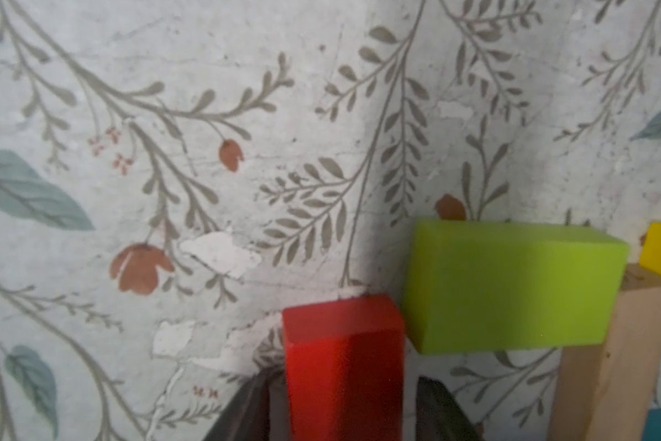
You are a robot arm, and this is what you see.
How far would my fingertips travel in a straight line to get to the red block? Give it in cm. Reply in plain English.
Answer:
approx 0.6 centimeters
